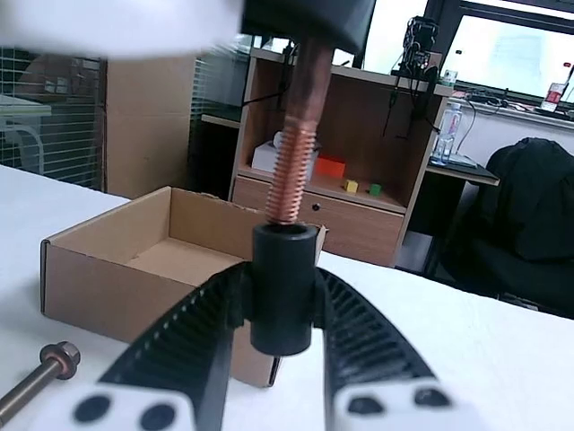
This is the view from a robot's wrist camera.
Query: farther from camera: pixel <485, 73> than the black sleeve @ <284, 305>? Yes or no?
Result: yes
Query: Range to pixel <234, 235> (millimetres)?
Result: about 386 millimetres
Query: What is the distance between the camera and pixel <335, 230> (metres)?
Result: about 1.191 metres
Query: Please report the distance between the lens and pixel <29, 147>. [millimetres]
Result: about 1059 millimetres
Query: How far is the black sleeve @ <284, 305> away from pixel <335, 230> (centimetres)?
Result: about 107.3 centimetres
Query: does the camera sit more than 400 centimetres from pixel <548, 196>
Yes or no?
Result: no
